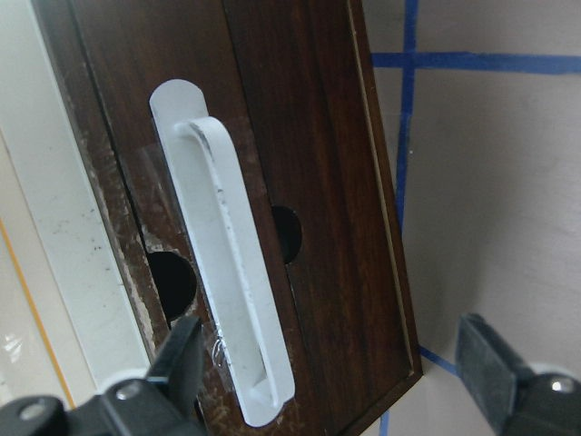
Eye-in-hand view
Determine whether the gripper is lined up with the long white bar handle at (196, 143) to a tolerance of 5 centimeters. (yes/no)
No
What advance is still needed to bring the fingertips level with the long white bar handle at (196, 143)? Roughly is fine. Answer in a sentence.
The forward offset of the long white bar handle at (196, 143) from the gripper's fingertips along the tool axis is 6 centimeters.
